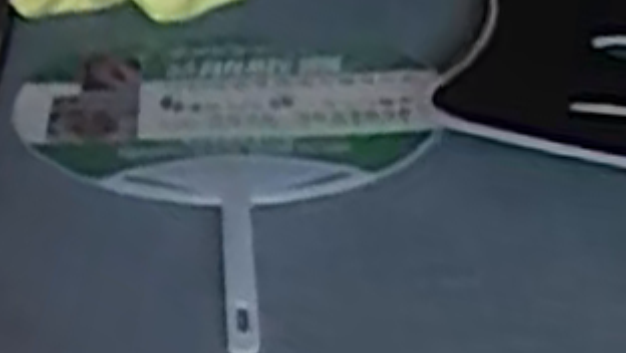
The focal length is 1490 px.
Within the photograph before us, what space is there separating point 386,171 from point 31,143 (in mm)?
180

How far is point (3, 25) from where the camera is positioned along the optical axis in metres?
0.883

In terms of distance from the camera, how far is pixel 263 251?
66.2 centimetres

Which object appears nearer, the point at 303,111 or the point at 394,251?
the point at 394,251

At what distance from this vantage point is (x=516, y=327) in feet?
1.932

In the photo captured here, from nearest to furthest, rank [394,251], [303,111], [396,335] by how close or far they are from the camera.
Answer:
1. [396,335]
2. [394,251]
3. [303,111]

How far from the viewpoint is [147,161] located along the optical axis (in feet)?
2.381

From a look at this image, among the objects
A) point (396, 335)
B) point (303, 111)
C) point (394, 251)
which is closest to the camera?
point (396, 335)

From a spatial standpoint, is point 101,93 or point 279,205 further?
point 101,93

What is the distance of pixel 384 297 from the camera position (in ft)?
2.063

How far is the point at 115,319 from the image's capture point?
628 mm

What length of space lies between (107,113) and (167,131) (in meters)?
0.033

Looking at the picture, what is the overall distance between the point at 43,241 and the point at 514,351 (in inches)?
8.93

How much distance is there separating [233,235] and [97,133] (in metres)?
0.130

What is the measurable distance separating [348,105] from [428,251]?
152mm

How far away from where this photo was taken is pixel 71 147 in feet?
2.436

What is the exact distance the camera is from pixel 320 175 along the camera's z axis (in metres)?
0.725

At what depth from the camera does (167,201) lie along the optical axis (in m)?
0.699

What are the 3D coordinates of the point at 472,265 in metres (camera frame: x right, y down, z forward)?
(0.067, 0.037, 0.633)

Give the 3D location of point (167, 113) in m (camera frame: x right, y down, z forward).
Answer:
(-0.077, -0.034, 0.790)

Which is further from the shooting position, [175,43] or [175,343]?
[175,43]

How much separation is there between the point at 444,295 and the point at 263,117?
218mm

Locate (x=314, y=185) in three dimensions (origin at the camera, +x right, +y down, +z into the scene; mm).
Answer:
(0, 4, 719)
